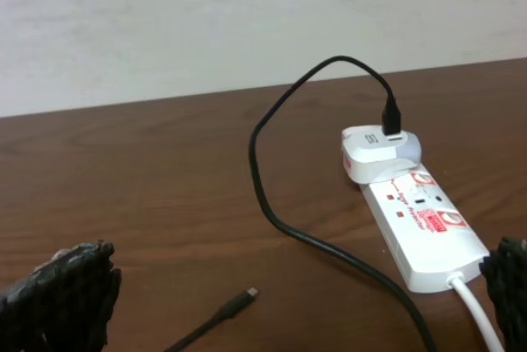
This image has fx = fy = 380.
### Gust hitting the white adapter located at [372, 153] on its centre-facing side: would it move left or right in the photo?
right

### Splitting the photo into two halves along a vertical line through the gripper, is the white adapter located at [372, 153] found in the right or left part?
right

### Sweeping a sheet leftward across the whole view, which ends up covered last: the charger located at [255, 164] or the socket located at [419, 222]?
the charger

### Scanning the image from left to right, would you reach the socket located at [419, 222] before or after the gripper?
after

